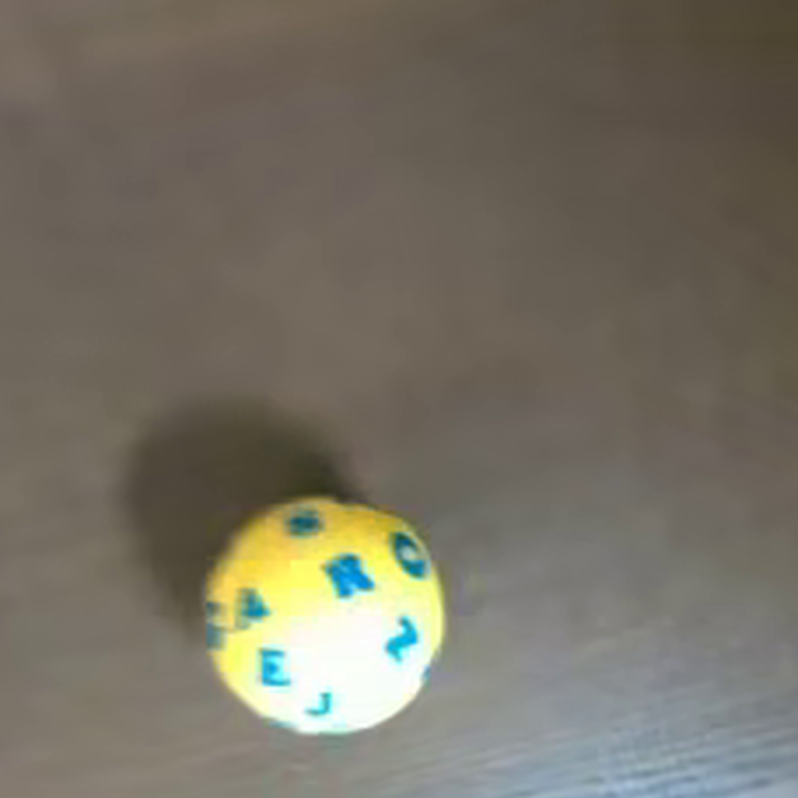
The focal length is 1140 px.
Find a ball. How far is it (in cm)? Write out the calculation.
Pixel: (323, 593)
Edges: (323, 498), (323, 733)
Span in pixels = 733 - 498 = 235 px
Real span ~ 6.2 cm
Depth = focal length * real span / span in pixels = 1140 * 6.2 / 235 = 30.1 cm
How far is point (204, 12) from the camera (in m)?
0.342
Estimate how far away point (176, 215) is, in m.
0.343
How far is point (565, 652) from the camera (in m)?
0.367
